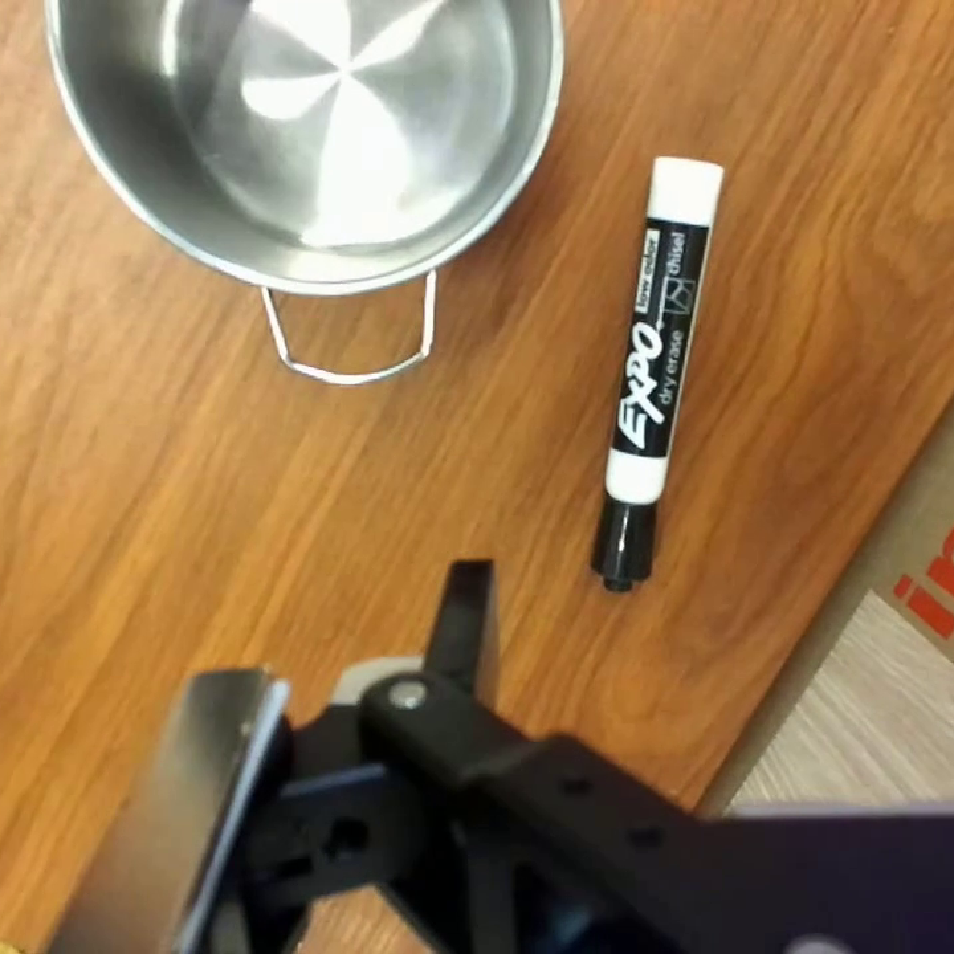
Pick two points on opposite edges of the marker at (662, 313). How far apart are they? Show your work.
Actual size: about 12.0 cm
Opposite edges: (612, 589), (690, 161)
Apparent size = sqrt((690 - 612)^2 + (589 - 161)^2) = 435 px
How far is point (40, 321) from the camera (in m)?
0.252
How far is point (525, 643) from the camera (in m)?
0.297
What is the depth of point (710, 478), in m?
0.289
